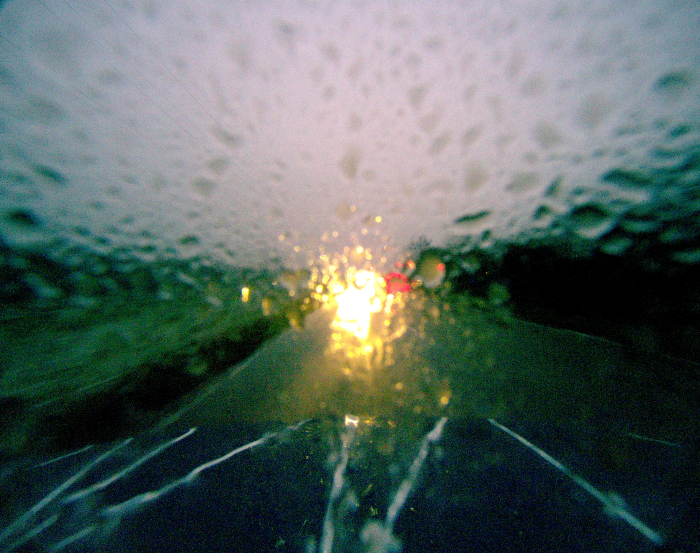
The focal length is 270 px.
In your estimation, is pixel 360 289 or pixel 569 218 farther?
pixel 360 289

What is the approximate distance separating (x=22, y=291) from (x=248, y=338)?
115 metres

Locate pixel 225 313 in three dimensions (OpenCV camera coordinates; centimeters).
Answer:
(-2064, 618, 4501)

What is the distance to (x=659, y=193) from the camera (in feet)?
30.3

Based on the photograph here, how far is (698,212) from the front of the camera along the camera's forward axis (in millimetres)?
8420

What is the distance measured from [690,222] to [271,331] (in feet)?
45.3

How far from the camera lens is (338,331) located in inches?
349

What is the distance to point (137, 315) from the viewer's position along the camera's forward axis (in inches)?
1733

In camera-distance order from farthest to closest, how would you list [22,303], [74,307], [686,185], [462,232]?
1. [22,303]
2. [74,307]
3. [462,232]
4. [686,185]

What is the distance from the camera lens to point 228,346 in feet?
23.5

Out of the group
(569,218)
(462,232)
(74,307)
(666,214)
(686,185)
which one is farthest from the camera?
(74,307)

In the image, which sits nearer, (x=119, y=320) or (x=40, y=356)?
(x=40, y=356)

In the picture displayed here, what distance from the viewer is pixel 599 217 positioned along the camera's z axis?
1228 cm

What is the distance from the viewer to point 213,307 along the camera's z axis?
2164 inches

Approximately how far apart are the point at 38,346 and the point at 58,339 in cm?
340

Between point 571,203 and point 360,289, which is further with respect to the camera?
point 360,289

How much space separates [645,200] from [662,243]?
286 centimetres

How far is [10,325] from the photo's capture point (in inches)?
1430

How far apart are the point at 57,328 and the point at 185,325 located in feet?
48.6

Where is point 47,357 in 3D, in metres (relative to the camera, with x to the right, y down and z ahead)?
(-21.85, 5.87, 19.74)

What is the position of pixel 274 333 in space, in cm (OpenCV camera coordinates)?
(-247, 189, 882)

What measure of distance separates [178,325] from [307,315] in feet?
87.8

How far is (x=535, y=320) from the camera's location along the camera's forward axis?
952 centimetres
